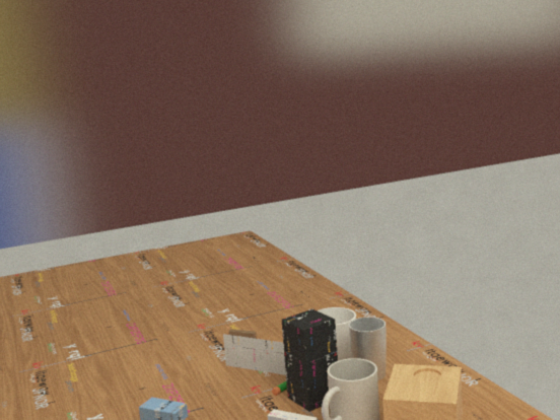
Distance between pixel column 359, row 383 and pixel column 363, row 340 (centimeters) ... 16
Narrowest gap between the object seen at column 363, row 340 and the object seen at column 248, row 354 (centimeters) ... 10
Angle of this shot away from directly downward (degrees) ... 76
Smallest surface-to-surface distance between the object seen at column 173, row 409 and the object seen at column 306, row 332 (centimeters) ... 16
